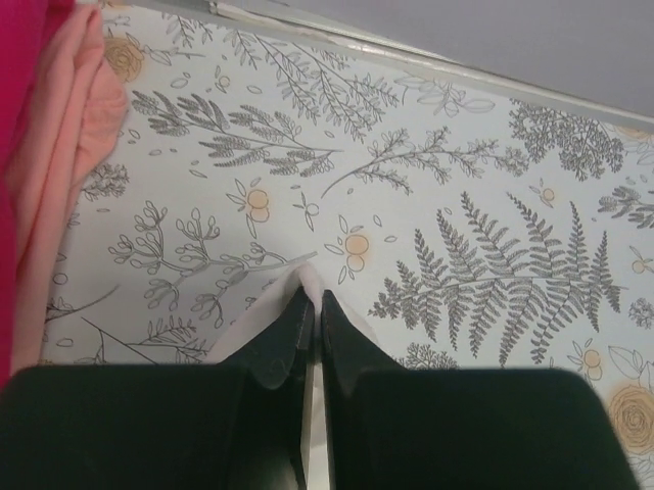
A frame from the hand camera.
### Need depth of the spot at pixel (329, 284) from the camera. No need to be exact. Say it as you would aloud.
eight inches

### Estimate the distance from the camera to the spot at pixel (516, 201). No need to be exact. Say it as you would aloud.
nine inches

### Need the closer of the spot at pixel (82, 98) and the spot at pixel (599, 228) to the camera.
the spot at pixel (82, 98)

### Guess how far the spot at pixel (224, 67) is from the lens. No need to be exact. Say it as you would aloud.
nine inches

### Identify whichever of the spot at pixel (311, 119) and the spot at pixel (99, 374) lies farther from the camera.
the spot at pixel (311, 119)

